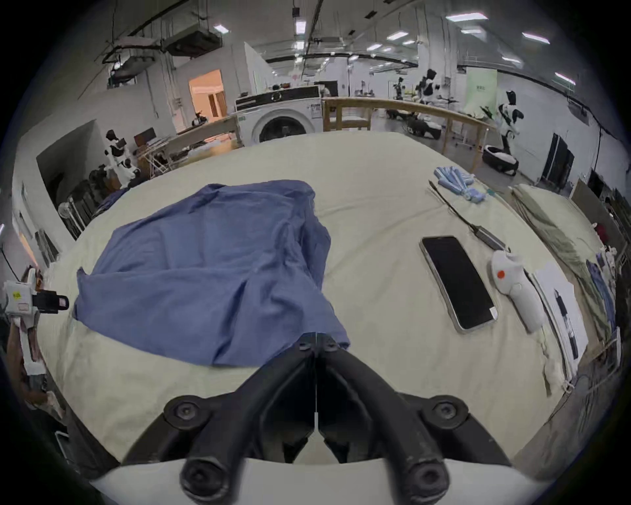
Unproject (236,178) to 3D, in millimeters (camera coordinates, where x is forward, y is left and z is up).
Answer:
(478, 225, 213)

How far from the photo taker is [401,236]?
25.7 cm

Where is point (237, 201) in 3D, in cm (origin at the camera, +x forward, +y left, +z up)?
(31.1, 14.1, 9.3)

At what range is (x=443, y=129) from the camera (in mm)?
2885

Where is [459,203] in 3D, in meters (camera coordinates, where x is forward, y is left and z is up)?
(0.324, -0.318, 0.108)

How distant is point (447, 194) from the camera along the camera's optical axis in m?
0.351

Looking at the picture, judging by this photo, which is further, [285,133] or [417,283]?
[285,133]

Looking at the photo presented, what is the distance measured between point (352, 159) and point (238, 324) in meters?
0.512

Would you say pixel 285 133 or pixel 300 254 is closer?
pixel 300 254

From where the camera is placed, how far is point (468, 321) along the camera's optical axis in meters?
0.152

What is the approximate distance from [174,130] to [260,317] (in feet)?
21.142

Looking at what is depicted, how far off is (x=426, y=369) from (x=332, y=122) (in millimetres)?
1444

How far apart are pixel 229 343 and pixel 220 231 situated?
180 millimetres

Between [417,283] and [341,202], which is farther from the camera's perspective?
[341,202]

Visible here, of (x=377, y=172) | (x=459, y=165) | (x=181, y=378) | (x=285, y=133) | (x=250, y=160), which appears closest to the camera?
(x=181, y=378)

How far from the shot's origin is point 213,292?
20.0 centimetres

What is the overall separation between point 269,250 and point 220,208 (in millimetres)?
163

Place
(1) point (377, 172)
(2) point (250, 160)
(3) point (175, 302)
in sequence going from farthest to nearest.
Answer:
(2) point (250, 160), (1) point (377, 172), (3) point (175, 302)

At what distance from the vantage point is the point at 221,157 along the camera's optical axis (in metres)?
0.725

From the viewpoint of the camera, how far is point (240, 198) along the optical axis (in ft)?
1.035

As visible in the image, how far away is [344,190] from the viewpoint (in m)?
0.361

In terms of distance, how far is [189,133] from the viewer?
100.8cm

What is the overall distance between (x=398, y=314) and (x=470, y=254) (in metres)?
0.165
